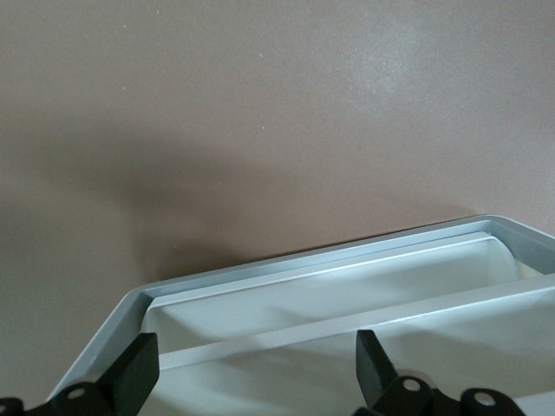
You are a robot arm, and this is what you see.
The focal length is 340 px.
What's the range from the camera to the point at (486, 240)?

23.1 centimeters

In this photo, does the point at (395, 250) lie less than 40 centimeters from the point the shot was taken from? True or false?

true

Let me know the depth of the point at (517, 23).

21.2 centimeters

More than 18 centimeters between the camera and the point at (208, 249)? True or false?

true

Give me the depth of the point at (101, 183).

23.8 centimeters

